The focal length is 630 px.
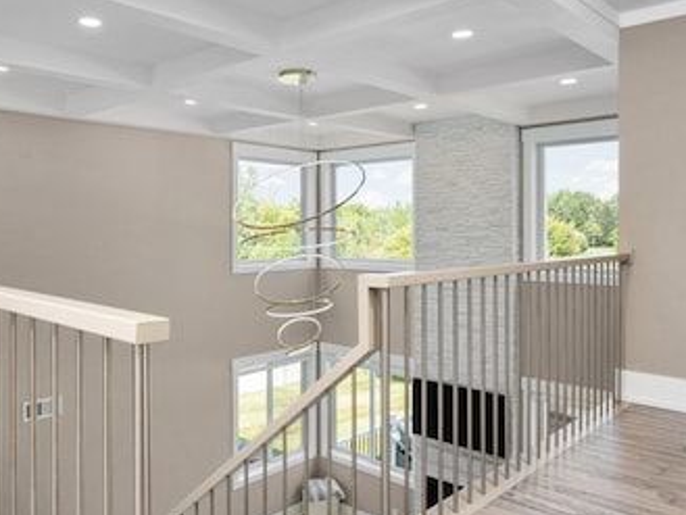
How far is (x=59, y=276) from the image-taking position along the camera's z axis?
5883 millimetres

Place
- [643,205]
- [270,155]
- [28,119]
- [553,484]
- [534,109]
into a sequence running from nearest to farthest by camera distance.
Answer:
[553,484], [643,205], [28,119], [534,109], [270,155]

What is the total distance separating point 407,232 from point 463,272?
5.43 m

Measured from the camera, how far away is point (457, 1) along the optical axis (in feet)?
10.6

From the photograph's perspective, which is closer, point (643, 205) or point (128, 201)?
point (643, 205)

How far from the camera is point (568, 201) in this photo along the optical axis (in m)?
6.63

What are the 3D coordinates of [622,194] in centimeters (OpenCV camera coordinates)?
(169, -39, 411)

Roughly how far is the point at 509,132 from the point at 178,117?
3531 mm

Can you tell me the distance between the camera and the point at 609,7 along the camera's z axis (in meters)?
3.86

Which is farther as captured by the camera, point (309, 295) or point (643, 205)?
point (309, 295)

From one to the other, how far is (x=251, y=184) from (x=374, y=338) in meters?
6.09

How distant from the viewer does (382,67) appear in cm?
494

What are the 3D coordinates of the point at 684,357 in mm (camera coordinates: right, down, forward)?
(1948, 570, 3934)

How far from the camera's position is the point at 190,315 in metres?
7.04

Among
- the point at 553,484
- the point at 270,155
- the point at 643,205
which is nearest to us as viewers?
the point at 553,484

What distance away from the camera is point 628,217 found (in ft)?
13.5

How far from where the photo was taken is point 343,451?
847 cm

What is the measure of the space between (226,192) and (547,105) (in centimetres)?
364

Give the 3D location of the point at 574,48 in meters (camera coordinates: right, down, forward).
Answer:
(1.66, -1.53, 4.78)

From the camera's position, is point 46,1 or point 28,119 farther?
point 28,119

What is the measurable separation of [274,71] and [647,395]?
338cm

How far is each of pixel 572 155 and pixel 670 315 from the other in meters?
3.02

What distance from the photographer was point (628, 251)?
4072mm
